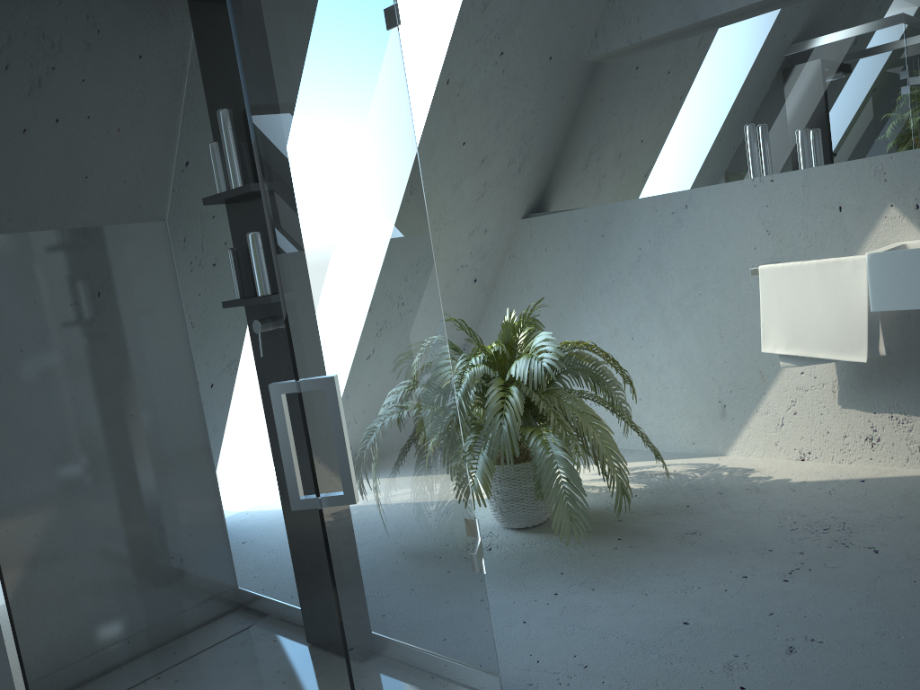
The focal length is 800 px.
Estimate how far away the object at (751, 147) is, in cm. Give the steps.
Edges: (750, 122), (754, 178)
Real span ≈ 23.5 cm
Span in the image = √((754 - 750)² + (178 - 122)²) = 56 px
Depth = focal length × real span / span in the image = 800 × 23.5 / 56 = 335.7 cm
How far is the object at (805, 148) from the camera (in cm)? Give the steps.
Edges: (803, 128), (806, 168)
Real span ≈ 16.3 cm
Span in the image = √((806 - 803)² + (168 - 128)²) = 40 px
Depth = focal length × real span / span in the image = 800 × 16.3 / 40 = 326.0 cm
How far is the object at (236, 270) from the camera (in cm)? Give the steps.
Edges: (231, 247), (240, 299)
Real span ≈ 14.8 cm
Span in the image = √((240 - 231)² + (299 - 247)²) = 53 px
Depth = focal length × real span / span in the image = 800 × 14.8 / 53 = 223.4 cm
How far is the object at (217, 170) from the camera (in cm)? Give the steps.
Edges: (213, 141), (224, 192)
Real span ≈ 14.4 cm
Span in the image = √((224 - 213)² + (192 - 141)²) = 52 px
Depth = focal length × real span / span in the image = 800 × 14.4 / 52 = 221.5 cm
